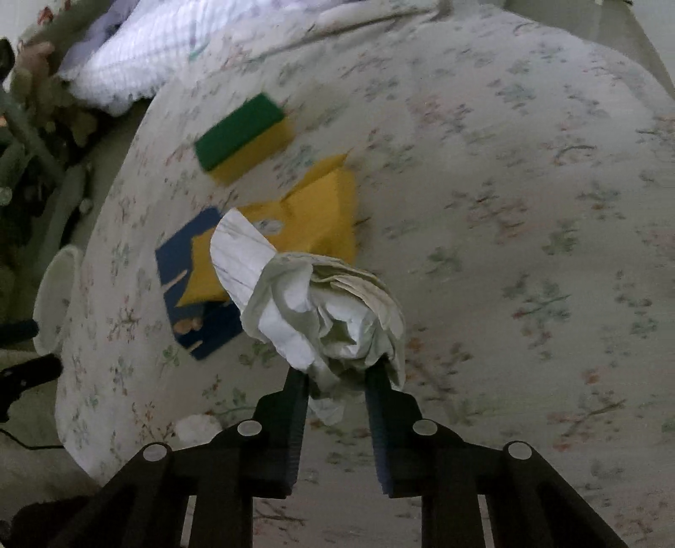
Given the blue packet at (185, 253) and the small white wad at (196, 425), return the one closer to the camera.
That's the small white wad.
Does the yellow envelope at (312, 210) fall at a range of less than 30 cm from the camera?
Yes
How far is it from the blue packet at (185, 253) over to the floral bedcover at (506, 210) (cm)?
Roughly 23.5 cm.
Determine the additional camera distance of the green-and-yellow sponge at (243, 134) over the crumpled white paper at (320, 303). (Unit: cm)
10.5 cm.
